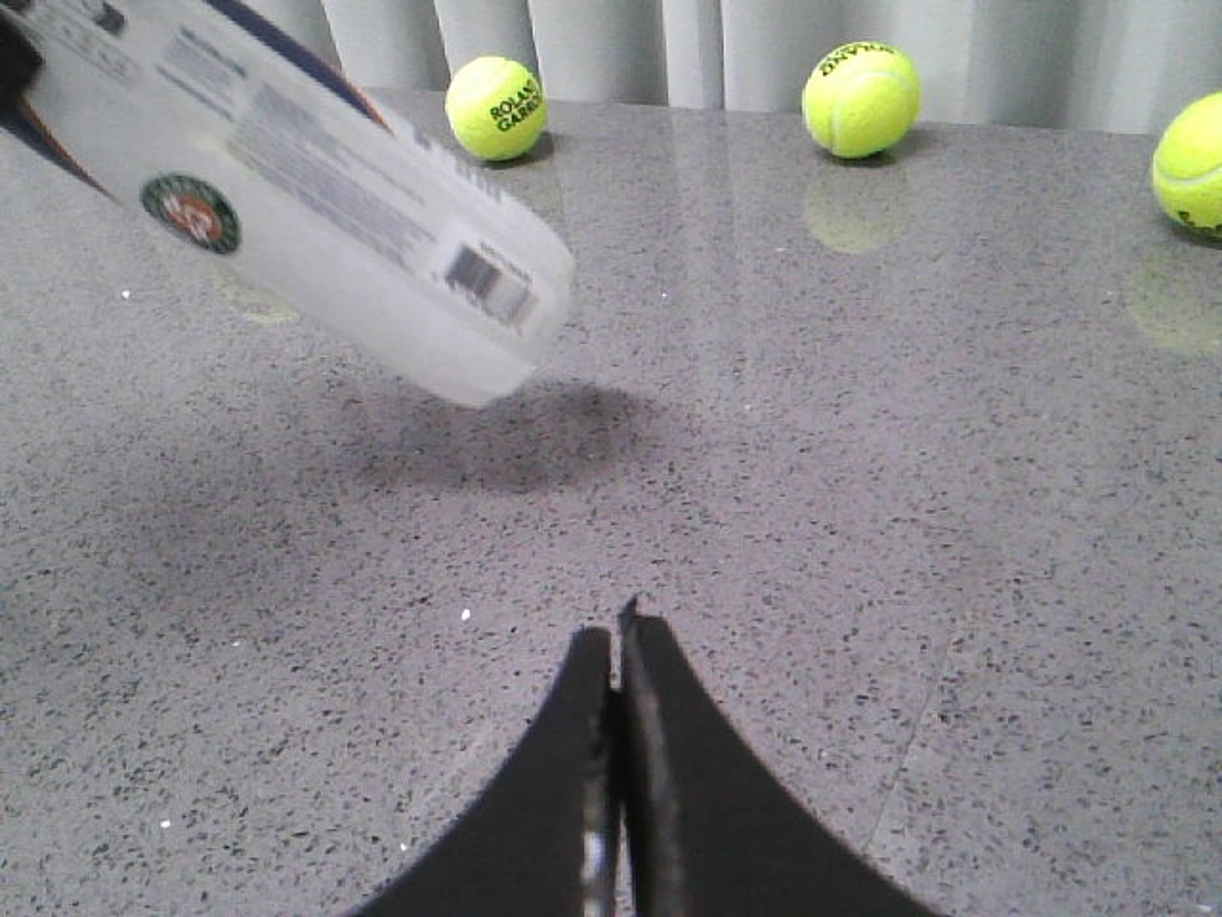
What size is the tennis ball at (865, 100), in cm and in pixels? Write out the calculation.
Real size ~ 6.8 cm
Endpoints: (802, 100), (919, 100)
Apparent size = 919 - 802 = 117 px
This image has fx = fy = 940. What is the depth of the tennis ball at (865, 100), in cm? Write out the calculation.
Depth = focal length * real size / apparent size = 940 * 6.8 / 117 = 54.6 cm
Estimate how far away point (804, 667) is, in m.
0.29
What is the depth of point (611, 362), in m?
0.44
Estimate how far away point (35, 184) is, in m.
0.72
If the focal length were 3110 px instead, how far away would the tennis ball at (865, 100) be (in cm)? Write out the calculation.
Depth = focal length * real size / apparent size = 3110 * 6.8 / 117 = 180.8 cm
